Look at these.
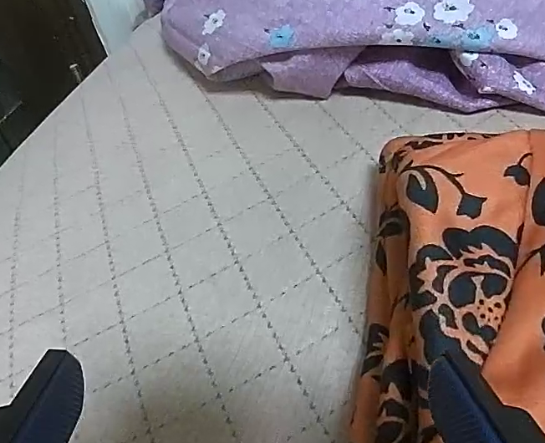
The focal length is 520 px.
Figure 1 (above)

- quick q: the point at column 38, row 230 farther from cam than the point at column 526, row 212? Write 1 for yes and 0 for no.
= 1
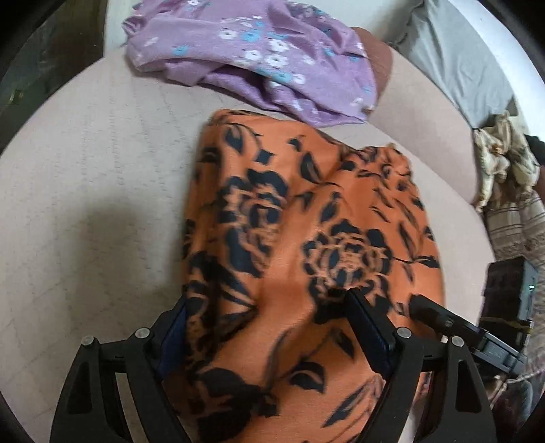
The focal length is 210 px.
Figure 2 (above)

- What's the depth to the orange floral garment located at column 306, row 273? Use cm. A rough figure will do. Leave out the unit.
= 10
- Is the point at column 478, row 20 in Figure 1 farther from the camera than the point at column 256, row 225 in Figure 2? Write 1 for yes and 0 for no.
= 1
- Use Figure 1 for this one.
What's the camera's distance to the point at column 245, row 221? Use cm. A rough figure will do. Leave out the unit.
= 28
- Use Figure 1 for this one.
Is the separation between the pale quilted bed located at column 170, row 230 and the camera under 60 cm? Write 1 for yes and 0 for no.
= 1
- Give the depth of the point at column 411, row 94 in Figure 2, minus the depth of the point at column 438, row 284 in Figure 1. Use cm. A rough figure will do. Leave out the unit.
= 16
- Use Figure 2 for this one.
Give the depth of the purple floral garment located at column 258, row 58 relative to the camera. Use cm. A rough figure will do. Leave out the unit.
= 18
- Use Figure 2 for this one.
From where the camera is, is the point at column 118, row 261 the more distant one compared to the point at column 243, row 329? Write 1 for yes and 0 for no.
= 1
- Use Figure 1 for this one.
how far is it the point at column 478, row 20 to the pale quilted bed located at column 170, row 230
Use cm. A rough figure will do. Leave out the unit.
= 23
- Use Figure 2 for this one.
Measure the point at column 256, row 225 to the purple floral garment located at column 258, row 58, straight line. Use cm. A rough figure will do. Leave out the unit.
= 21
